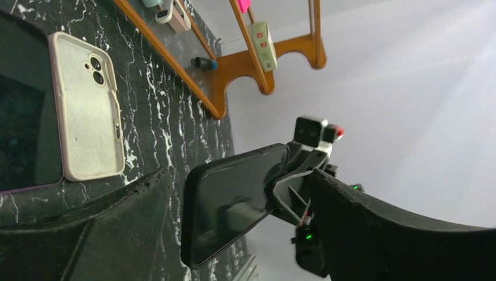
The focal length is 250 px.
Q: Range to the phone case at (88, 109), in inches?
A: 10.8 inches
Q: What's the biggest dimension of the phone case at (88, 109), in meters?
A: 0.152 meters
